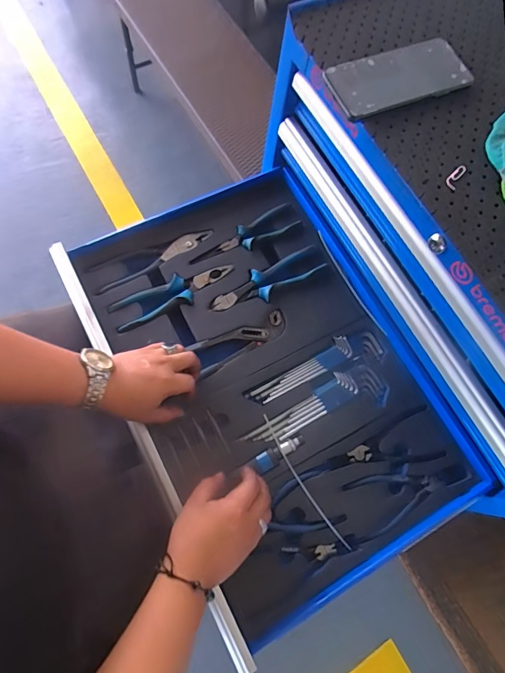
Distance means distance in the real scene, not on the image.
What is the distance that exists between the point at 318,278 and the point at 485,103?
11.65 inches

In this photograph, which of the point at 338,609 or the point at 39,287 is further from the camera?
the point at 39,287

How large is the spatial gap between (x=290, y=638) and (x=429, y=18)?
1.464 metres

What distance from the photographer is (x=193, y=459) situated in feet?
1.771

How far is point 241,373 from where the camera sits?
58.3 cm

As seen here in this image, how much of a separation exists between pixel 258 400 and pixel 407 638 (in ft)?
3.554

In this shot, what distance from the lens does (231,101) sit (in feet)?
4.525

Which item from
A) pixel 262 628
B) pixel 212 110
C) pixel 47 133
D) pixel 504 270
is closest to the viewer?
pixel 504 270

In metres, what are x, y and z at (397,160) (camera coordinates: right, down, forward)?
(0.156, -0.190, 0.424)

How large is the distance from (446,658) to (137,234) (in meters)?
1.412

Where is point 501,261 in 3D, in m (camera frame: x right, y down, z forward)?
(0.245, -0.074, 0.391)

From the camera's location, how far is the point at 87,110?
1.721 meters

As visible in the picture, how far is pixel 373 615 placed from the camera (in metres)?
1.161

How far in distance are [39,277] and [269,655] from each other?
4.713ft

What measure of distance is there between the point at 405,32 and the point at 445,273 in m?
0.307

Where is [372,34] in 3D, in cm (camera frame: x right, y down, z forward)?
(14.4, -36.2, 46.9)

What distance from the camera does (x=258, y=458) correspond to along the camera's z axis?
1.797ft

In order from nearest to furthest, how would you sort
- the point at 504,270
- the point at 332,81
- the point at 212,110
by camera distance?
1. the point at 504,270
2. the point at 332,81
3. the point at 212,110

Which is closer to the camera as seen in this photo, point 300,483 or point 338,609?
point 300,483

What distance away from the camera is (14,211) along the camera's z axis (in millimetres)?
1461

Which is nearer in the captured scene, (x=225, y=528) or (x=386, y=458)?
(x=225, y=528)

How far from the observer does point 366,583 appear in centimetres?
120.1

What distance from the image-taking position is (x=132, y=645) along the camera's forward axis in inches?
14.19
